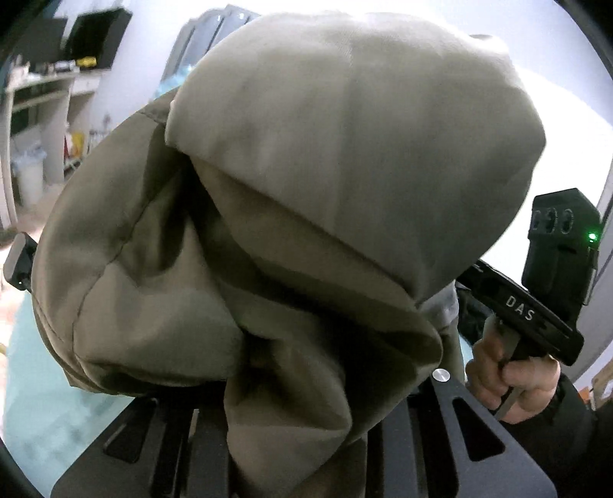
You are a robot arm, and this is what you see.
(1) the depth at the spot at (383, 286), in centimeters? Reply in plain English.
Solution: Looking through the camera, the spot at (383, 286) is about 5.5 centimeters away.
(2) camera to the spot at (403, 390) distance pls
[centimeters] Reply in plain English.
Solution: The spot at (403, 390) appears at a camera distance of 5.8 centimeters.
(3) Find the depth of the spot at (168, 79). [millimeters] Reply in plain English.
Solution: From the lens, the spot at (168, 79) is about 871 millimeters away.
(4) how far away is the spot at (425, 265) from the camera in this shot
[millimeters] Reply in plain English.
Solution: The spot at (425, 265) sits 55 millimeters from the camera.
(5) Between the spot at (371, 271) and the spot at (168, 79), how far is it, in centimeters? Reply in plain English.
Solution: Taking depth into account, the spot at (168, 79) and the spot at (371, 271) are 144.5 centimeters apart.
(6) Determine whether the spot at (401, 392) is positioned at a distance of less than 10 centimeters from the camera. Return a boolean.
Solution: True
